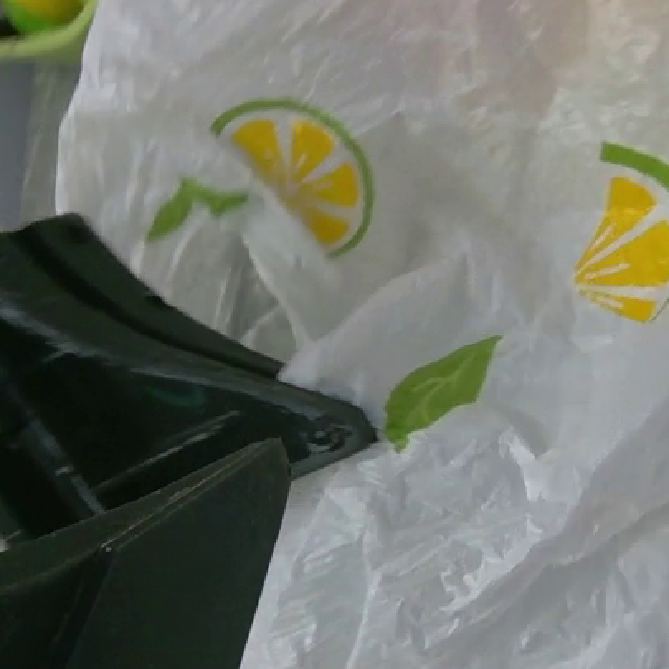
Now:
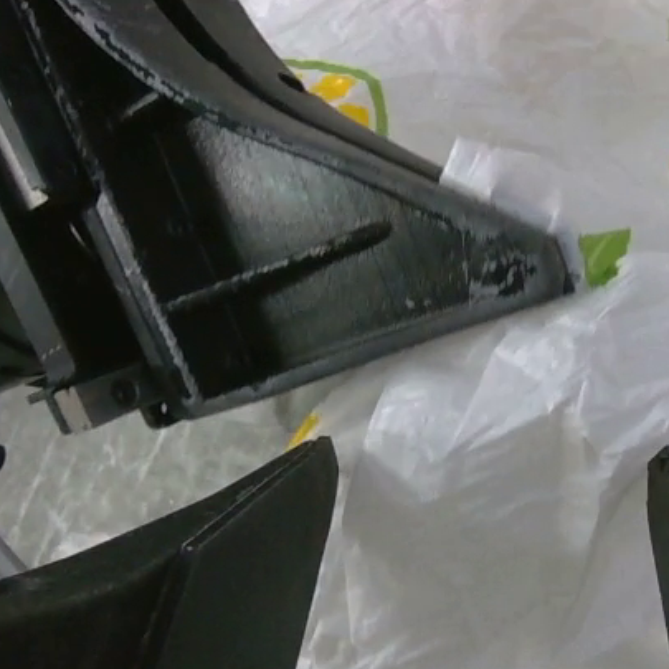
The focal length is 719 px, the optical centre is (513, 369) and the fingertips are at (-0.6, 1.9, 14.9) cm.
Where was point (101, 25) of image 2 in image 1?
[17, 313]
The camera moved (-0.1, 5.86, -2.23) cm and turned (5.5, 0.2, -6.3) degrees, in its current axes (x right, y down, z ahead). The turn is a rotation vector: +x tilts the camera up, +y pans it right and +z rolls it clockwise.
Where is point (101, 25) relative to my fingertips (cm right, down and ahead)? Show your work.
Same point in image 1: (17, 313)
Lens distortion: small
Without the rotation = (17, 313) rotated by (-5.5, -0.2, 6.3) degrees = (22, 328)
Parallax in y = 328 − 25 = 303 px
Pixels from centre = 328 − 369 = -41 px
Depth = (focal length × move down − pixels from centre × move ahead) ÷ parallax = (719 × 5.86 − (-41) × (-2.23)) ÷ 303 = (4213.34 − 91.43) ÷ 303 = 4121.91 ÷ 303 = 13.6 cm
Right of the camera = (x − centre x) × depth ÷ focal length = (101 − 513) × 13.6 ÷ 719 = -7.8 cm
Down from the camera = (y − centre y) × depth ÷ focal length = (25 − 369) × 13.6 ÷ 719 = -6.5 cm
From the fingertips = (right, down, depth) − fingertips = (-7.8, -6.5, 13.6) − (-0.6, 1.9, 14.9) = (-7.2, -8.4, -1.3) cm
Would closing now pinch that exact spot? no
